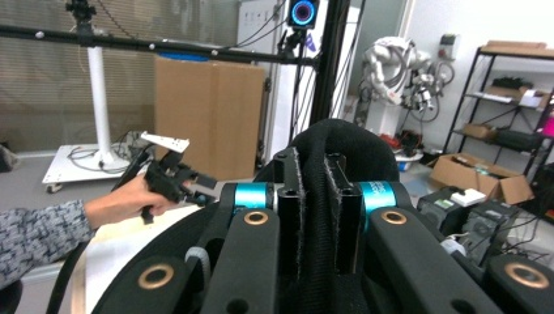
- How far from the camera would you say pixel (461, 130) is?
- 2.93 m
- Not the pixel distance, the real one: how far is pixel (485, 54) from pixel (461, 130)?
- 0.75 m
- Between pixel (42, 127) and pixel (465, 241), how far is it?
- 3.20 m
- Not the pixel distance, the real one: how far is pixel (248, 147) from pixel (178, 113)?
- 0.58 m
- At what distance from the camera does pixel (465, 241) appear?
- 1.58 m
